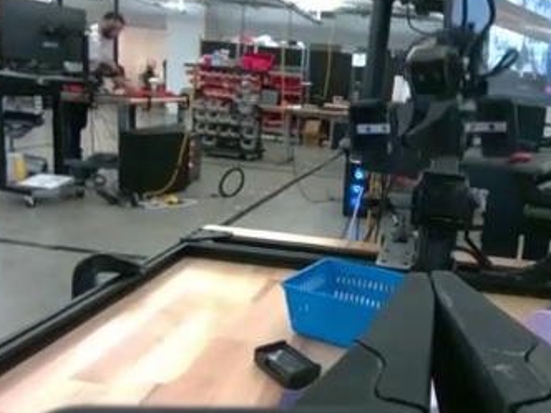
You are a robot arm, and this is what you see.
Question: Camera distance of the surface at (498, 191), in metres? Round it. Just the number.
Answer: 1.0

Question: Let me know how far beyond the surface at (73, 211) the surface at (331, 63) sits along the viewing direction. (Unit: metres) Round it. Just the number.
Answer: 1.1

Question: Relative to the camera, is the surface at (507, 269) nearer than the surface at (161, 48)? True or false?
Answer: true

